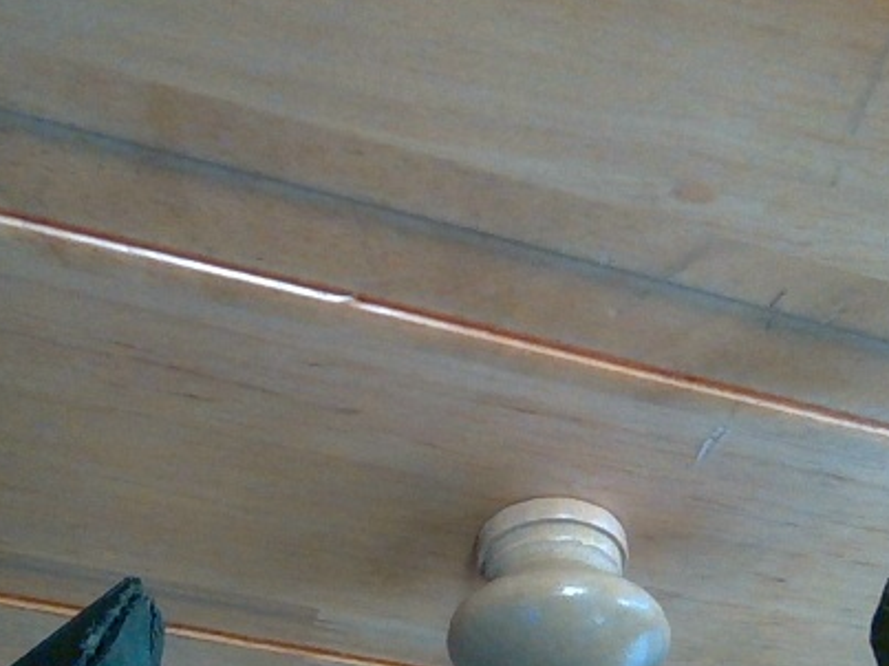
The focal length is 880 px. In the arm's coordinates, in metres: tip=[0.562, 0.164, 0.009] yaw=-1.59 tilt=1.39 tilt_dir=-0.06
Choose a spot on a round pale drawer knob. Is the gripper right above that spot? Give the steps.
Round pale drawer knob: at (559, 636)
Spot straight below the gripper: (494, 599)
Error right in the image ≈ 0.006 m
Error up in the image ≈ -0.005 m
Image right, in the arm's axes = (cos(yaw), sin(yaw)) = (cos(-1.59), sin(-1.59)) = (-0.019, -1.000)
Image up, in the arm's axes = (-sin(yaw), cos(yaw)) = (1.000, -0.019)
Move = error right × image right + error up × image up = 0.006 × (-0.019, -1.000) + (-0.005) × (1.000, -0.019) = (-0.005, -0.006) m
New position = tip + move = (0.562, 0.164) + (-0.005, -0.006) = (0.557, 0.158) m
Length of the move = √((-0.005)² + (-0.006)²) = 0.008 m
Lined up (within 0.02 m)? 0.008 < 0.02, so yes
